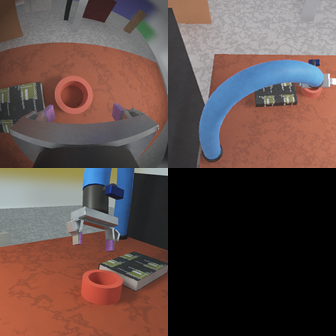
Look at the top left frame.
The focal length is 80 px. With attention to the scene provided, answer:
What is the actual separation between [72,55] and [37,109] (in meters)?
0.236

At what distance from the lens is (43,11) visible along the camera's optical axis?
132.3cm

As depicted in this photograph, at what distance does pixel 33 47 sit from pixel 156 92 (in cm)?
86.6

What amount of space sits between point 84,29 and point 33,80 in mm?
1630

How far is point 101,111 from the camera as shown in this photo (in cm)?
26.2

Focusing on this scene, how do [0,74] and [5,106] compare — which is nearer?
[5,106]

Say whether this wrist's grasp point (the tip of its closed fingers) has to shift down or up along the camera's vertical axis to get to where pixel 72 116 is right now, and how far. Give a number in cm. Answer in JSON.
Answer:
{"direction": "down", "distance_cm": 5.4}

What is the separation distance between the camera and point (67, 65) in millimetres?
278

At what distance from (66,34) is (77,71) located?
1.293 metres

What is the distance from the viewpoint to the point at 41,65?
0.814ft

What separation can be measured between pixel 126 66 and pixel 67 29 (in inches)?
55.54

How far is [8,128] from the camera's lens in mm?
124

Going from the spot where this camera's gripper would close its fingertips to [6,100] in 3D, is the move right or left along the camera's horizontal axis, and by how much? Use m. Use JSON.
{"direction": "left", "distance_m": 0.235}

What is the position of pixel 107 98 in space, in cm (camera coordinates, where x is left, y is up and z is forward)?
(-9.2, -5.6, 28.5)

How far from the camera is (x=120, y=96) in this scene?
0.306m

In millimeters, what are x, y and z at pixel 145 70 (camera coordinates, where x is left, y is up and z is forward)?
(-456, 99, 447)

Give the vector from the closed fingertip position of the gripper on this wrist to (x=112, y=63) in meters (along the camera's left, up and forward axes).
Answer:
(-0.138, 0.149, 0.219)

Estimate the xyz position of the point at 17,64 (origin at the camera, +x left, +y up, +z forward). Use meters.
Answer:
(0.260, 0.077, 0.219)

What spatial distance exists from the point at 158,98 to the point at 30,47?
3.004ft

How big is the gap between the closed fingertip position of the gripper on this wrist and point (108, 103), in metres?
0.178

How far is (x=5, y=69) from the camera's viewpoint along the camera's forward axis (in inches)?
7.67

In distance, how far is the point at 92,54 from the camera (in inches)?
12.91

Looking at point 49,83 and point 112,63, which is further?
point 112,63

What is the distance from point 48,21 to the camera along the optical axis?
1.207m
